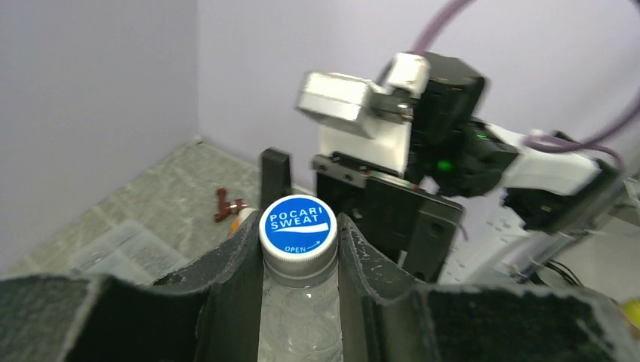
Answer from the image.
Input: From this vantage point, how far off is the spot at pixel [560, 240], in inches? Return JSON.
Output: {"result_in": 30.1}
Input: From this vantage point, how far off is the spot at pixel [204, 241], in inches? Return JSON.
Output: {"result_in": 28.8}
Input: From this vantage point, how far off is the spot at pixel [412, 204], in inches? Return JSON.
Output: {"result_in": 7.8}
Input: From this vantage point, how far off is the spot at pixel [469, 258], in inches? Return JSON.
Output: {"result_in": 21.5}
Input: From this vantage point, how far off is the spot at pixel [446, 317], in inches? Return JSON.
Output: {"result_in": 1.3}
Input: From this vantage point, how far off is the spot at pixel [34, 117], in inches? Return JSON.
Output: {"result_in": 21.3}
